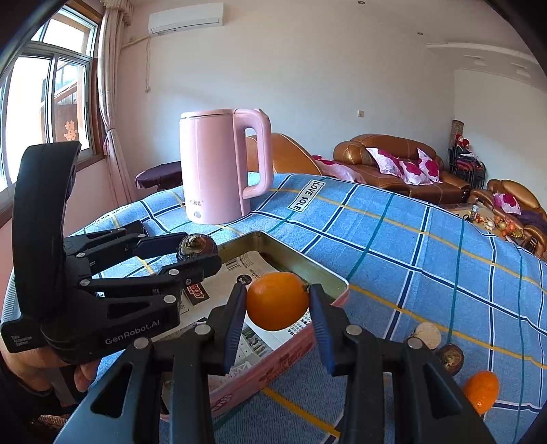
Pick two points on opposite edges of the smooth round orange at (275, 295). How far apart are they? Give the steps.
Real size ≈ 3.3 cm
Edges: (268, 273), (285, 328)
Apparent size = √((285 - 268)² + (328 - 273)²) = 58 px
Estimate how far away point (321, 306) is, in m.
0.091
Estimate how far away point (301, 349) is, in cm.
15.8
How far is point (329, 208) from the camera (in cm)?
37.7
